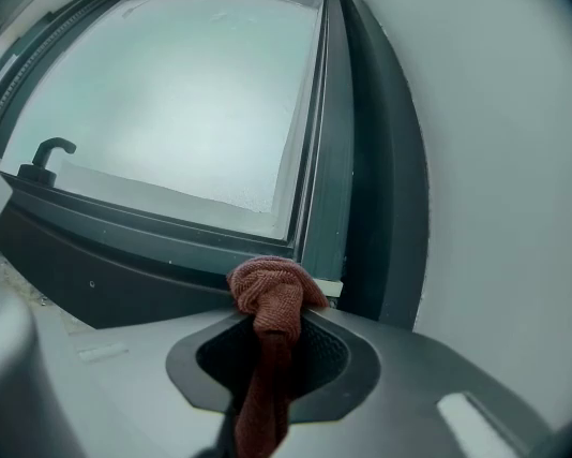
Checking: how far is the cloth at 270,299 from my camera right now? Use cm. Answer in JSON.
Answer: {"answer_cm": 8.3}
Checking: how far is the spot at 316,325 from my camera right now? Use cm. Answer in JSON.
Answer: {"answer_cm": 7.4}
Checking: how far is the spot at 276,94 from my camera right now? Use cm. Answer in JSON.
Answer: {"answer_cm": 20.1}
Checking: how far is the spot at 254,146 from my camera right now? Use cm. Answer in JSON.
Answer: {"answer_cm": 18.8}
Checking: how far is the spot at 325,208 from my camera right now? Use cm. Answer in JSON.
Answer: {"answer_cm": 11.0}
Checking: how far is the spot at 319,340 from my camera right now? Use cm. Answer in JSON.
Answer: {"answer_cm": 7.2}
